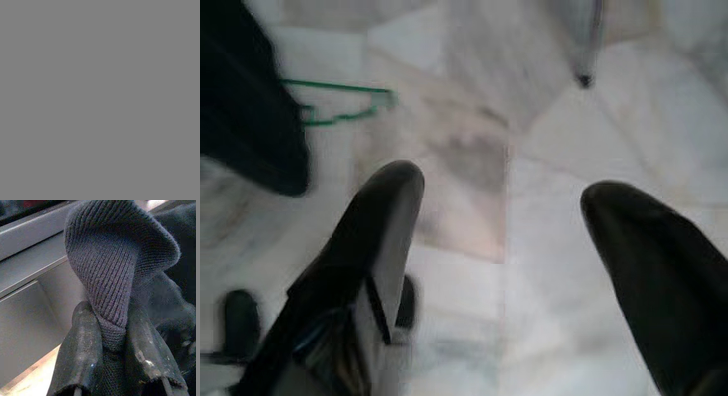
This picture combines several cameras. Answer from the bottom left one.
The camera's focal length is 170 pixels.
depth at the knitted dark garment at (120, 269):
6.8 centimetres
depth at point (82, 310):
7.2 centimetres
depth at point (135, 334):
6.3 centimetres
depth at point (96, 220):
6.4 centimetres
